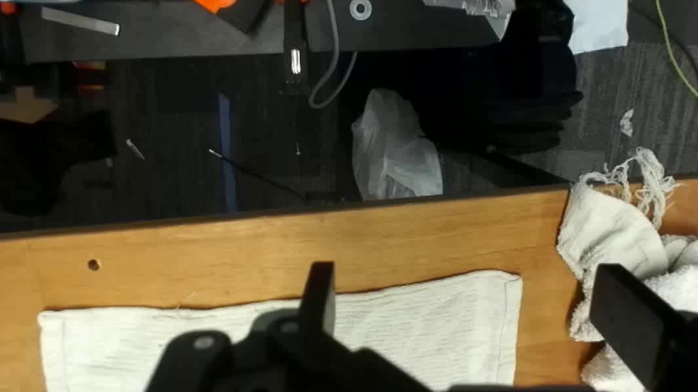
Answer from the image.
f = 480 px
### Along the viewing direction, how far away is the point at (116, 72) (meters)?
About 1.178 meters.

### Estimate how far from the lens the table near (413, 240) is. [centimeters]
39.4 centimeters or so.

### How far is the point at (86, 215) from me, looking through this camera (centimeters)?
It's about 125.5 centimeters away.

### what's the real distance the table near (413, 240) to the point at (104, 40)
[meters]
Straight line: 0.295 meters.

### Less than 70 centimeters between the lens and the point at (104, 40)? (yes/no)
Yes

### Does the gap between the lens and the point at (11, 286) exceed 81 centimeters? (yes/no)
No

